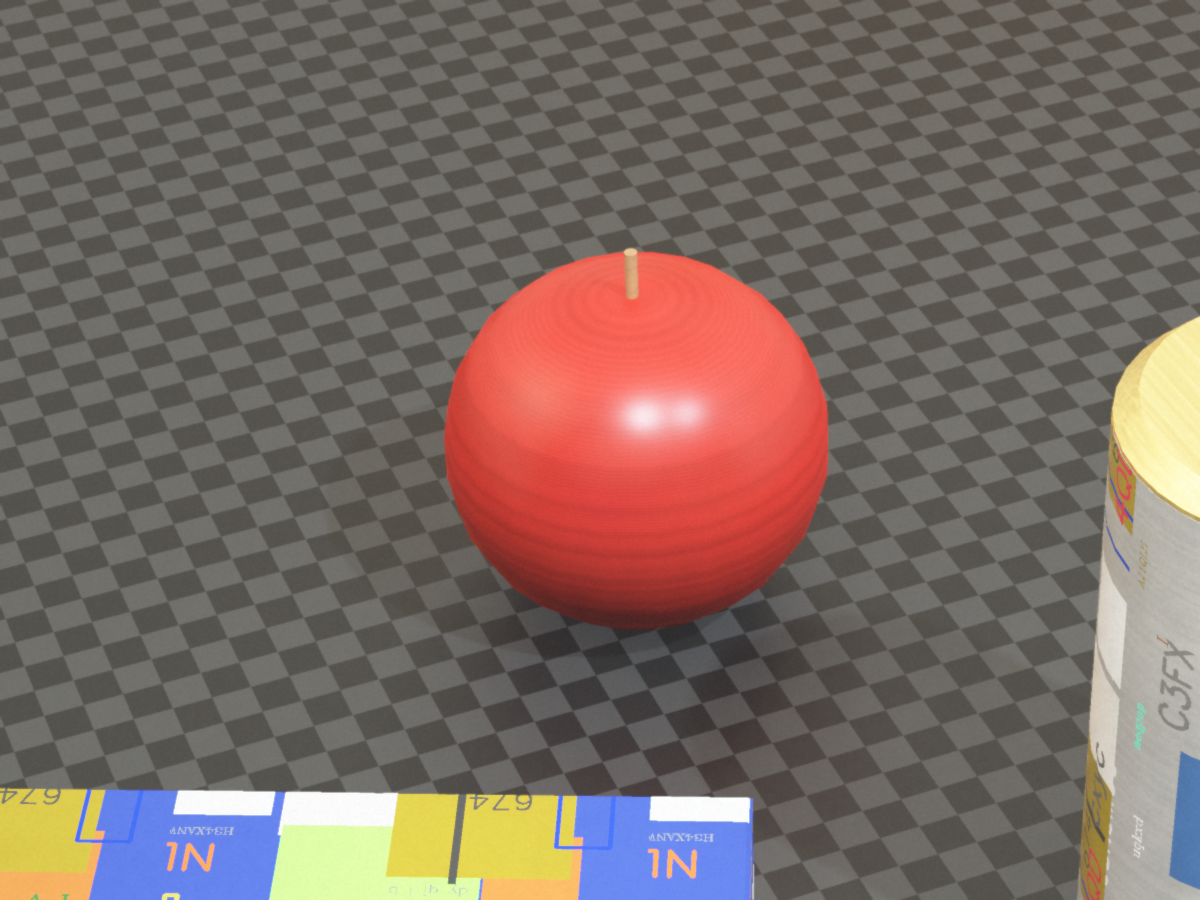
The spot at pixel (x=406, y=670): less than 100 centimeters from camera? Yes or no? -> Yes
What distance is the spot at pixel (x=1115, y=152) from the camera at? Reply in plain English. -> 84.3 centimeters or so.
Who is nearer to the camera, the spot at pixel (x=1118, y=661) or the spot at pixel (x=718, y=272)? Reply in plain English. -> The spot at pixel (x=1118, y=661).
How far back from the lens is the spot at pixel (x=681, y=62)? Reply in plain English. -> Its depth is about 88.3 centimeters.
How far away does the spot at pixel (x=579, y=609) sit from the point where this was shot? Reply in plain English. -> Close to 68.6 centimeters.
